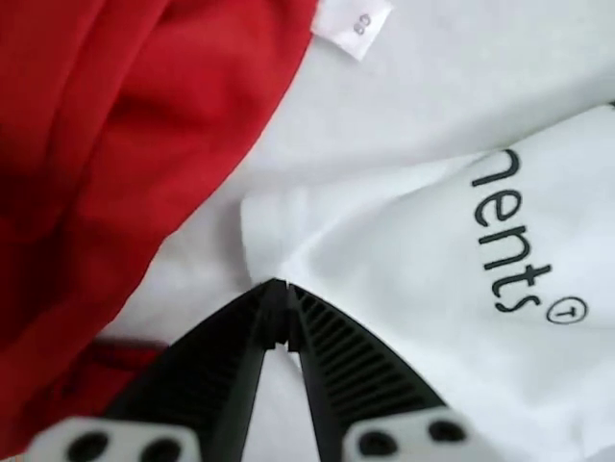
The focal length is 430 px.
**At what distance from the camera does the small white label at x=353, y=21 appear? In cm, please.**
I'd estimate 10.0 centimetres.

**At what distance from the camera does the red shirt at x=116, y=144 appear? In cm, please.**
I'd estimate 10.5 centimetres.

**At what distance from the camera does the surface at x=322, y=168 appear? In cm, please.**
I'd estimate 12.1 centimetres.

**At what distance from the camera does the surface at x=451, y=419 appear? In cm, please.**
I'd estimate 7.9 centimetres.

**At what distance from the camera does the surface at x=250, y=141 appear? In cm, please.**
I'd estimate 11.0 centimetres.

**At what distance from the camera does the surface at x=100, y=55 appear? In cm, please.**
I'd estimate 8.8 centimetres.

